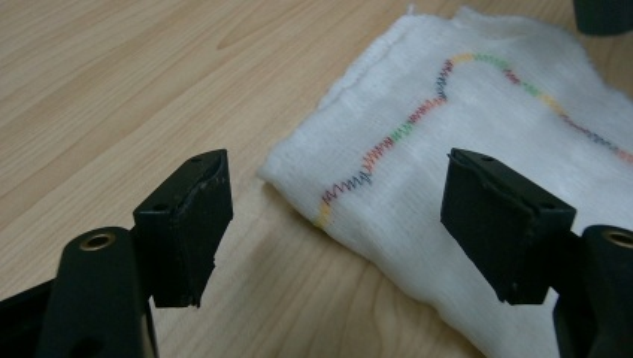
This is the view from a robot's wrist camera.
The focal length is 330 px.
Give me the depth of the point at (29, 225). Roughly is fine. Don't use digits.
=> One hundred twenty-six millimetres
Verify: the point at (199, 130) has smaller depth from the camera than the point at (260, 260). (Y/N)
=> N
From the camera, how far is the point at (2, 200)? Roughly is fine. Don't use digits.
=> One hundred thirty millimetres
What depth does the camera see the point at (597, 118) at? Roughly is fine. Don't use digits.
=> One hundred forty millimetres
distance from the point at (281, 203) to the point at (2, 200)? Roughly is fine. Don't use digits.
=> One hundred thirteen millimetres
